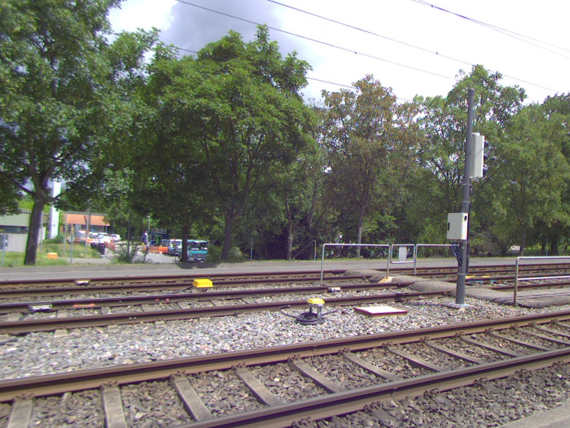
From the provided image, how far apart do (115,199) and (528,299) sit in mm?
13629

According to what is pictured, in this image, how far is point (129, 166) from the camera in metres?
16.2

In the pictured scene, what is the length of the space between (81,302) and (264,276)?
5590 mm

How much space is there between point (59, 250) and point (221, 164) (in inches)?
1494

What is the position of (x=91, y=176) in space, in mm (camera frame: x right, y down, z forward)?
(-6467, -1179, 15170)

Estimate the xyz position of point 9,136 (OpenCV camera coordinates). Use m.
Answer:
(-8.67, -2.34, 14.57)

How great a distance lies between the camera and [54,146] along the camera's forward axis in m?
16.2

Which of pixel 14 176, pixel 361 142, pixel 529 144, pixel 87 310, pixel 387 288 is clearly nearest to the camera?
pixel 87 310

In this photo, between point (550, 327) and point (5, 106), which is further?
point (5, 106)

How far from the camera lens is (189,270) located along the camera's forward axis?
1453 cm

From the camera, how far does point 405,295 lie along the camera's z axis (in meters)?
9.00

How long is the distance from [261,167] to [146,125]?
4.98 m

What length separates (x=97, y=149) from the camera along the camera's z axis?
18944 mm

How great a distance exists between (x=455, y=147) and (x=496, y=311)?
57.1ft

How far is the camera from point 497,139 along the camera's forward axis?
2261 cm

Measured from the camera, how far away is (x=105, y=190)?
51.4 ft

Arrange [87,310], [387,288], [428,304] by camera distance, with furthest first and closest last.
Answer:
[387,288]
[428,304]
[87,310]

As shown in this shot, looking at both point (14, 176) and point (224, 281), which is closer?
point (224, 281)

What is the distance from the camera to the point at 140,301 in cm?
807

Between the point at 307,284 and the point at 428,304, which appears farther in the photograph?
the point at 307,284

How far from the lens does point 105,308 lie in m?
7.63

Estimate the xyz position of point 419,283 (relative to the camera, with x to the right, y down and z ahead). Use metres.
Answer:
(3.46, 1.71, 10.62)

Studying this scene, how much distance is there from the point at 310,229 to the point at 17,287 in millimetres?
26278
